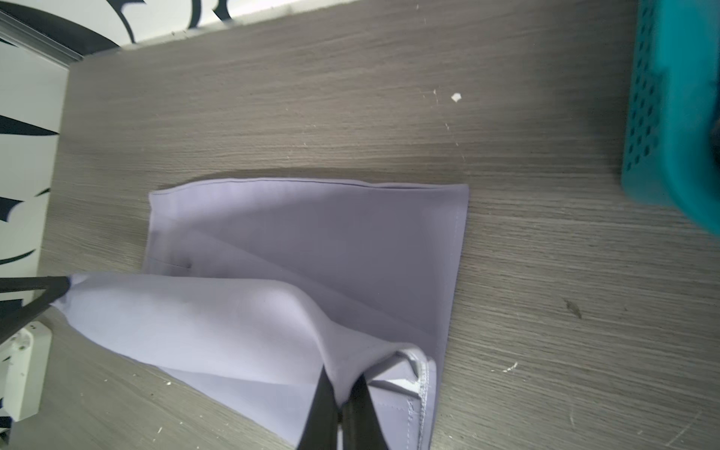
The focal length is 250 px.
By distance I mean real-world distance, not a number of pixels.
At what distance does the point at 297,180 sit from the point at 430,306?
184mm

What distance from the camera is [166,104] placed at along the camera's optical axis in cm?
40.1

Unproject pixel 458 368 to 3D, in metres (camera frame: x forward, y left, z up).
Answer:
(0.207, -0.091, -0.109)

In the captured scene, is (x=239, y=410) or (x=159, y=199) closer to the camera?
(x=239, y=410)

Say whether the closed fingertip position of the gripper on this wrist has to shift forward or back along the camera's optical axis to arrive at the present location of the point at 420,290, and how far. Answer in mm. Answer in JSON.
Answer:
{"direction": "forward", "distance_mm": 128}

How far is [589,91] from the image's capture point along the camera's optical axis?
0.19m

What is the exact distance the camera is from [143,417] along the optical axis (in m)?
0.35

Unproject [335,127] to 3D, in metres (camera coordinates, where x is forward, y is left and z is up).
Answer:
(0.275, 0.013, 0.101)

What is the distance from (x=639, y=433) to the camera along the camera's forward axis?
163mm

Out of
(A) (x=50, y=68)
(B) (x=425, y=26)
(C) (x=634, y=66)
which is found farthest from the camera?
(A) (x=50, y=68)

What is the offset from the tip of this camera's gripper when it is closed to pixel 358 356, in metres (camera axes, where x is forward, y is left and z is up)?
(-0.009, -0.003, 0.009)

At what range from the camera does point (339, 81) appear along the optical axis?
0.916ft

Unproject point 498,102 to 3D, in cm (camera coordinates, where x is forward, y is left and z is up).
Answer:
(21.5, -12.9, 9.9)

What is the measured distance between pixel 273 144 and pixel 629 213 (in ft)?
1.07

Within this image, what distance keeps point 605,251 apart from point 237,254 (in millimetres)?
343

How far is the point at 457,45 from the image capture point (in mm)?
233

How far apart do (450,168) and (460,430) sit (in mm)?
202

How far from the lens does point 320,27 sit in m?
0.30

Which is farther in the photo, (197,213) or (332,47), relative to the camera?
(197,213)

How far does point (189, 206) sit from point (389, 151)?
282 mm

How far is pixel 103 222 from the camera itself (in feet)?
1.43

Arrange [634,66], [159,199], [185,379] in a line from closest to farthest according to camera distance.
[634,66]
[185,379]
[159,199]

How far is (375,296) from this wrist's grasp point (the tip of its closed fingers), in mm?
146

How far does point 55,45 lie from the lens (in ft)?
1.66

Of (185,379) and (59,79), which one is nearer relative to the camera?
(185,379)

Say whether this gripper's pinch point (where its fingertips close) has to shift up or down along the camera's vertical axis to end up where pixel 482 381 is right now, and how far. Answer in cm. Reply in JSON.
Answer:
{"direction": "down", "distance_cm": 6.4}

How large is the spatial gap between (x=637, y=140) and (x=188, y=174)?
0.46 meters
